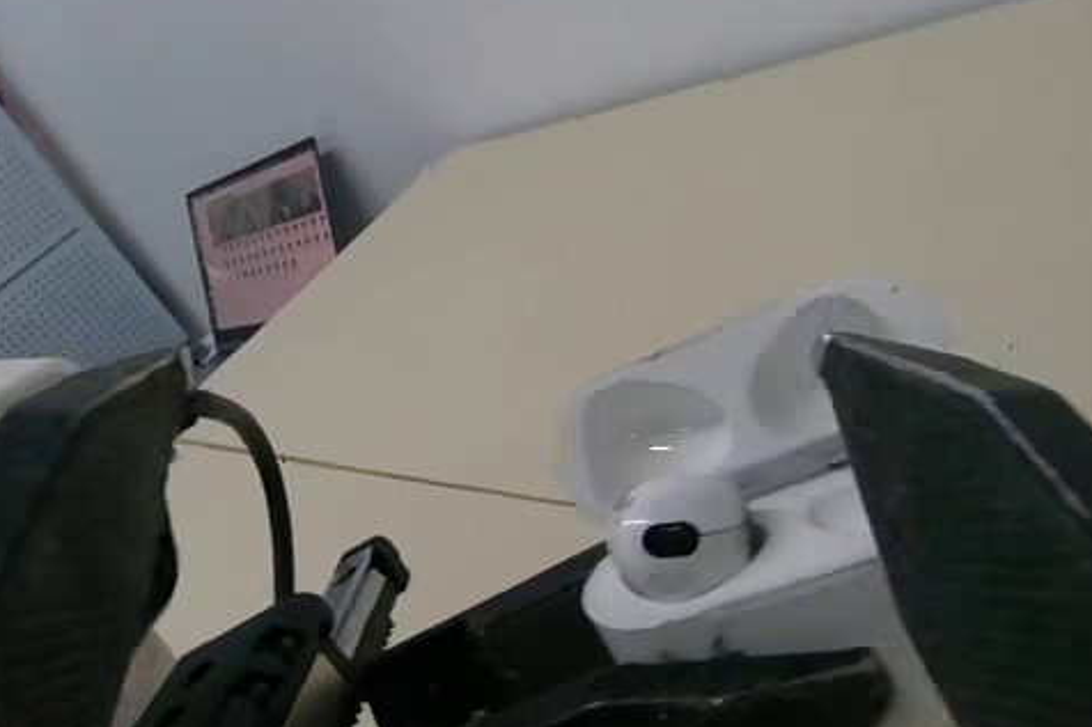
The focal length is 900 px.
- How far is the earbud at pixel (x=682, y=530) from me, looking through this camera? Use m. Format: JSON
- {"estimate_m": 0.110}
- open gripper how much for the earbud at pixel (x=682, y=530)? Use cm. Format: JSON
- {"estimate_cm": 1.7}
